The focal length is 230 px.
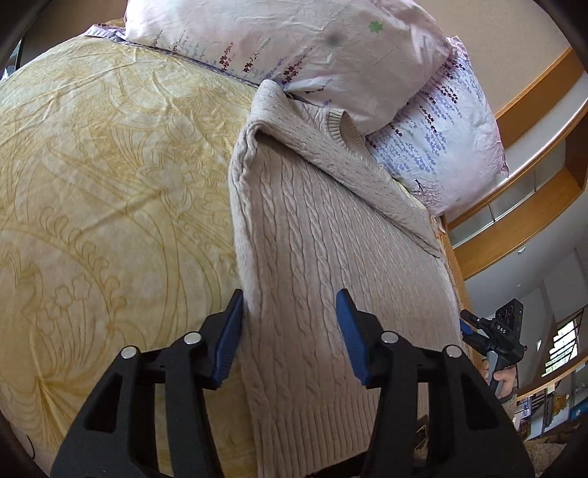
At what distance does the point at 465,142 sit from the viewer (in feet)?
1.279

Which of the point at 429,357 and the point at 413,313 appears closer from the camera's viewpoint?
the point at 429,357

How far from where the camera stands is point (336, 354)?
0.138m

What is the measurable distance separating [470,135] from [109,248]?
2.158 feet

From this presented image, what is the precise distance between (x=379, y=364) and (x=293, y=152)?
0.221m

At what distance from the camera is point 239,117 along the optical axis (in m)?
0.228

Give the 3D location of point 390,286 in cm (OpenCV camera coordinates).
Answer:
(10.7, 5.2, 22.8)

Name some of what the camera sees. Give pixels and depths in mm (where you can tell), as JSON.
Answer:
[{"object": "pale yellow scroll-patterned bedspread", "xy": [110, 165], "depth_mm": 103}, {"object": "white lilac-flowered pillows", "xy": [294, 44]}, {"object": "beige cable-knit sweater", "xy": [312, 227]}]

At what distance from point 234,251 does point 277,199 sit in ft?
0.209

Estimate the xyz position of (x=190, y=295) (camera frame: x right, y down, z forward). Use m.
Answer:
(-0.053, 0.029, 0.106)

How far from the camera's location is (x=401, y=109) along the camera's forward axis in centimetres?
40.4

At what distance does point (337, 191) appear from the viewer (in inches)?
10.36

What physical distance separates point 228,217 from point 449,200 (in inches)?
24.54

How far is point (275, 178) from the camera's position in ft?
0.635

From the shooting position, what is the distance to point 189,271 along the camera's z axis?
11.2cm

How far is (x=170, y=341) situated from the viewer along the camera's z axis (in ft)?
0.290

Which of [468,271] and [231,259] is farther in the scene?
[468,271]

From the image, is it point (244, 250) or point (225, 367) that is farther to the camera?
point (244, 250)
